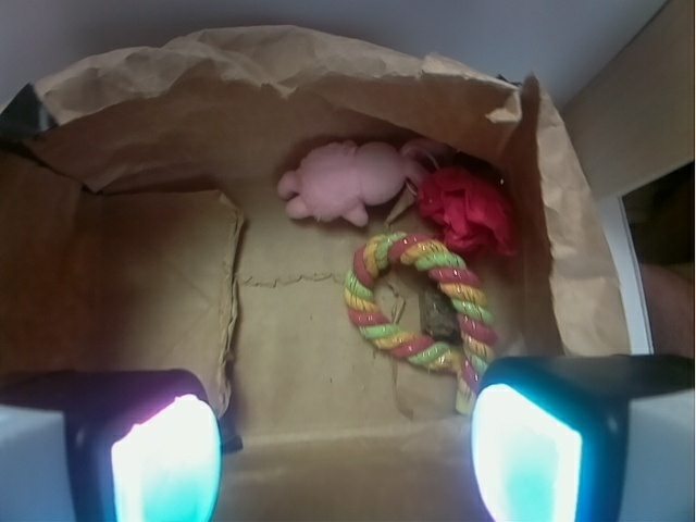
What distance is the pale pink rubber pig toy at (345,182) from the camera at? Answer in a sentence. The camera depth at the pale pink rubber pig toy at (345,182) is 21.3 centimetres.
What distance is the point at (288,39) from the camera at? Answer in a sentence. The camera depth at the point at (288,39) is 14.5 centimetres.
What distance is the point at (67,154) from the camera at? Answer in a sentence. The camera depth at the point at (67,154) is 17.8 centimetres.
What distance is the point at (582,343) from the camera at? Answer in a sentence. The camera depth at the point at (582,343) is 12.0 centimetres.
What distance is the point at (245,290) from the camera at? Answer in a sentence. The camera depth at the point at (245,290) is 23.5 centimetres.
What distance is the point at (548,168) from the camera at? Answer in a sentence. The camera depth at the point at (548,168) is 12.1 centimetres.
